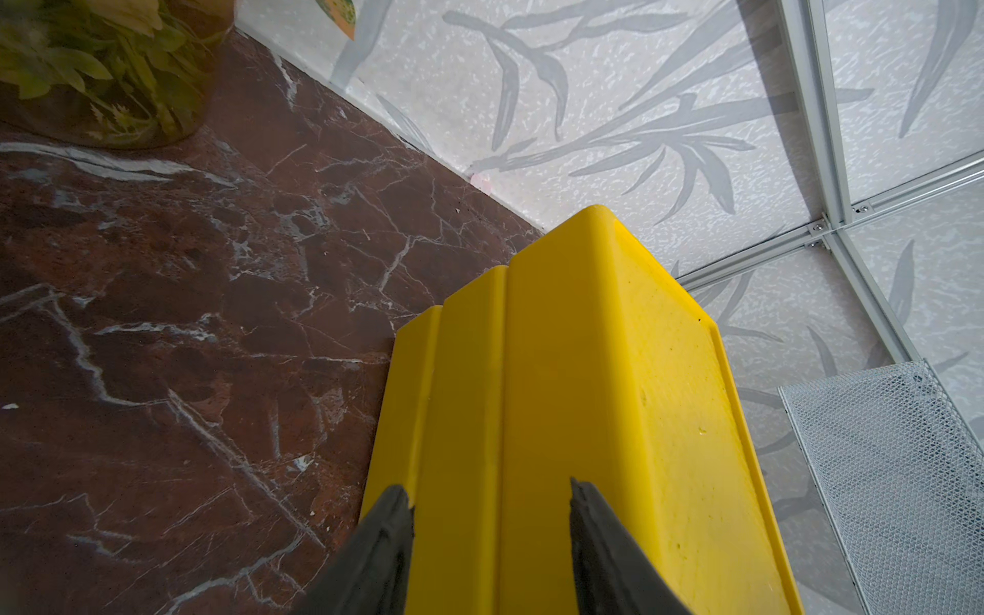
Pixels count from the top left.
in-plane offset from the tool axis to the jar (meters) = left 0.220, up 0.114
measured depth of the jar (meters) = 0.198
